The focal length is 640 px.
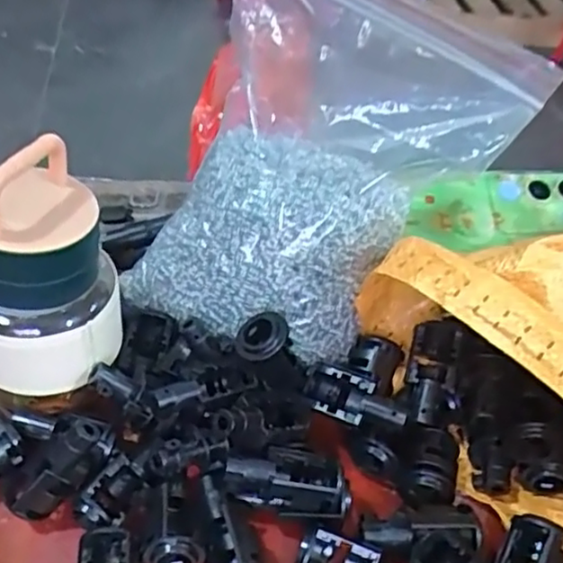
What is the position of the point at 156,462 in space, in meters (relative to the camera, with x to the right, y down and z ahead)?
(-0.058, 0.084, 0.289)

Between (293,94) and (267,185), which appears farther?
(293,94)

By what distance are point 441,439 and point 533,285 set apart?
0.299ft

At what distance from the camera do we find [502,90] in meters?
0.350

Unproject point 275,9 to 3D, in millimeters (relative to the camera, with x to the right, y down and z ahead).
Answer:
(-4, -136, 344)

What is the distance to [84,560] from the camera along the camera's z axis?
26.4cm

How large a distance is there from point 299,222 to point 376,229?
0.040 m

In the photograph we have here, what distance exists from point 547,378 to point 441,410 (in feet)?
0.294

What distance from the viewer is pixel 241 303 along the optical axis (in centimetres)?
32.9

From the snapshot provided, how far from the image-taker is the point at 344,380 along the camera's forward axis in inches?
13.09

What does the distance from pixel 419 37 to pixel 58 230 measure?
0.201m

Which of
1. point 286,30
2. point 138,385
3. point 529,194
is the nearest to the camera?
point 138,385

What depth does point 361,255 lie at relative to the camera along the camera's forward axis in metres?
0.329

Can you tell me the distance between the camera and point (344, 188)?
333 mm

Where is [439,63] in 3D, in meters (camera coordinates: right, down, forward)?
(0.080, -0.111, 0.352)

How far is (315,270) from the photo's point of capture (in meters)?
0.323

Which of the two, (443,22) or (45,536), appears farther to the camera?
(443,22)

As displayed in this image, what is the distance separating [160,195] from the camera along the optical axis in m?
0.428

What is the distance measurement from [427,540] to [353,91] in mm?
226

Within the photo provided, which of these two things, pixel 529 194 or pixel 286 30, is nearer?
pixel 286 30

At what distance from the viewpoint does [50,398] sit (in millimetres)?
315

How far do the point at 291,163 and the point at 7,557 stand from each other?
0.795 ft

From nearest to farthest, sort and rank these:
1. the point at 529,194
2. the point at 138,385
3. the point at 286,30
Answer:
the point at 138,385 → the point at 286,30 → the point at 529,194
